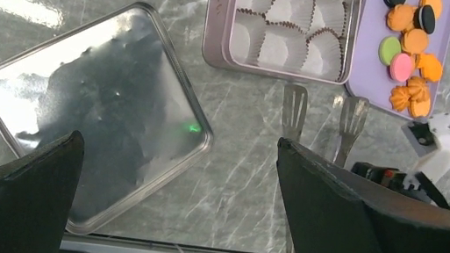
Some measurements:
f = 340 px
I want to know the distance between the gripper fingertips and the lid @ <109, 80>.
Approximately 0.221 m.

